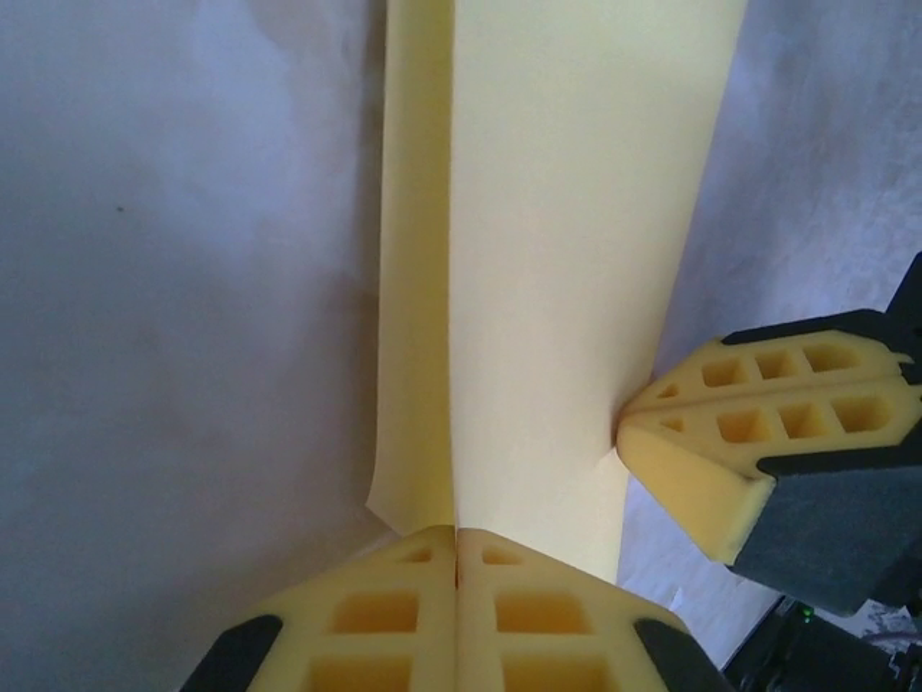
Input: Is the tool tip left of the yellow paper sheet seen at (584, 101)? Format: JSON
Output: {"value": true}
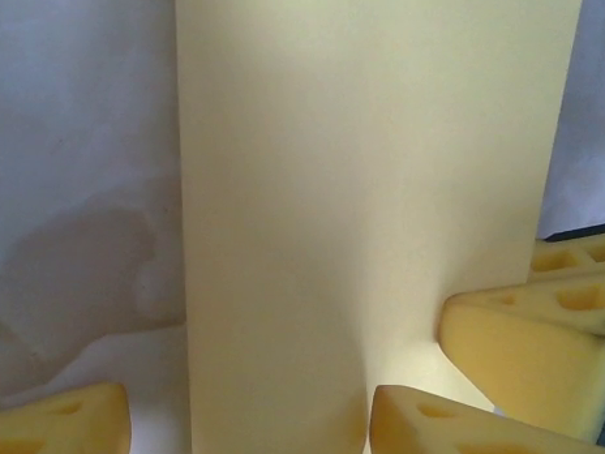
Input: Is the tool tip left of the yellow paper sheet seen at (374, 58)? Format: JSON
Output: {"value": true}
